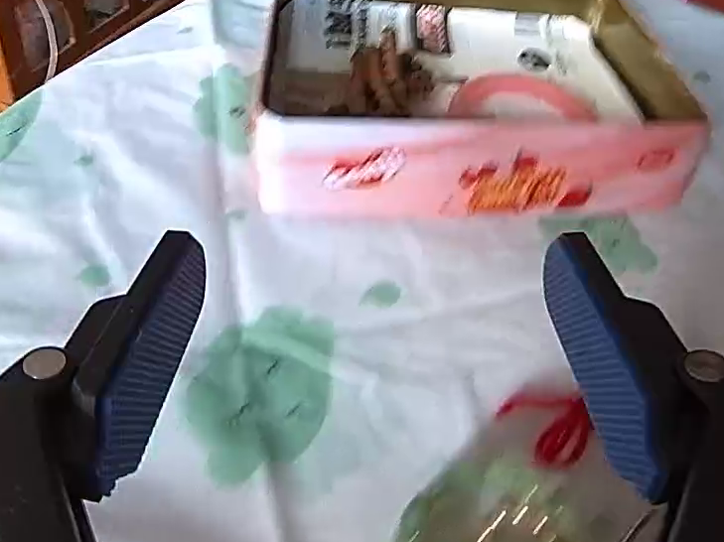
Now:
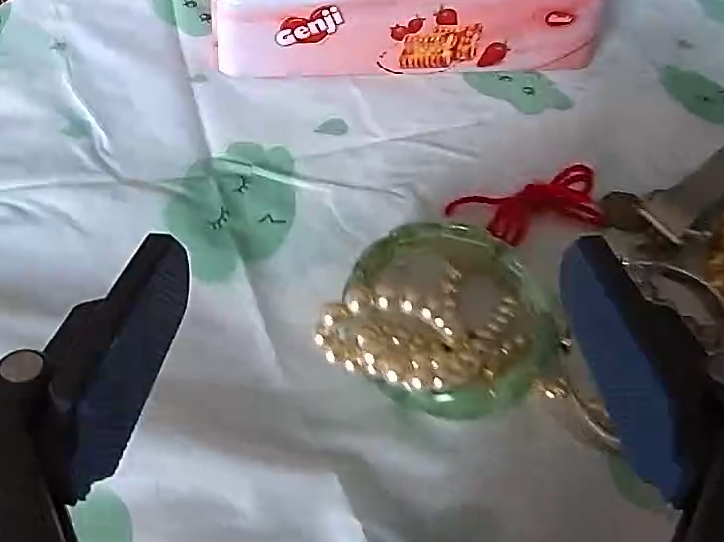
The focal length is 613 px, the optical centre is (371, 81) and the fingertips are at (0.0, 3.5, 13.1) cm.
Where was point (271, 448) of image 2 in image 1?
out of view
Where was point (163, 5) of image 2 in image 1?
[206, 113]
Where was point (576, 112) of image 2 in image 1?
[660, 272]
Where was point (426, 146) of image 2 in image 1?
[487, 323]
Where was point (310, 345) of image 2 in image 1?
out of view
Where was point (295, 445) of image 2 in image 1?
out of view
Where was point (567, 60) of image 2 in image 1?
[658, 200]
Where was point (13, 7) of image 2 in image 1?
[43, 102]
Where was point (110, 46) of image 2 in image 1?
[142, 165]
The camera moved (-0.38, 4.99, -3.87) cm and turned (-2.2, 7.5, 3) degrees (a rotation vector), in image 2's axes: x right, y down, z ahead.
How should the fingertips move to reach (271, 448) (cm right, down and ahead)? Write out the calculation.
Same point in image 1: out of view, so can't triangulate
Estimated depth ≈ 13.5 cm
Right of the camera ≈ -2.5 cm
Down from the camera ≈ 9.4 cm
From the fingertips = (right, down, depth) - fingertips = (-2.5, 9.4, 13.5) - (0.0, 3.5, 13.1) = (-2.5, 5.9, 0.4) cm
Between the fingers? no
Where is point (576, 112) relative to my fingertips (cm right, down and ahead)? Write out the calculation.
Same point in image 1: (660, 272)
Lens distortion: too large to triangulate
Estimated depth ≈ 27.9 cm
Right of the camera ≈ 9.7 cm
Down from the camera ≈ 1.5 cm
From the fingertips = (right, down, depth) - fingertips = (9.7, 1.5, 27.9) - (0.0, 3.5, 13.1) = (9.7, -2.0, 14.8) cm
Between the fingers? no
